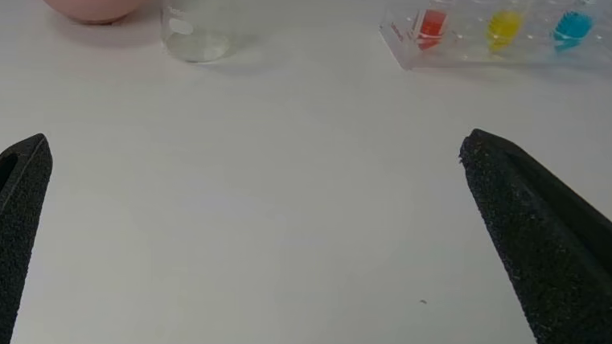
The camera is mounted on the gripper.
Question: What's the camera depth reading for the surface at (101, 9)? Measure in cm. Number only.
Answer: 50.1

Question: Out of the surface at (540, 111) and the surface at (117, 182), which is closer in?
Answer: surface at (117, 182)

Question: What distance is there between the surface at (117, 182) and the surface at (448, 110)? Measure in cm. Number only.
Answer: 29.5

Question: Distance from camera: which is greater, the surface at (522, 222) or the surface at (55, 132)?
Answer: surface at (55, 132)

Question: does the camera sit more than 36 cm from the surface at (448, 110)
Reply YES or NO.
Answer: YES

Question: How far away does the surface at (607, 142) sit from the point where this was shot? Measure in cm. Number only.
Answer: 48.5

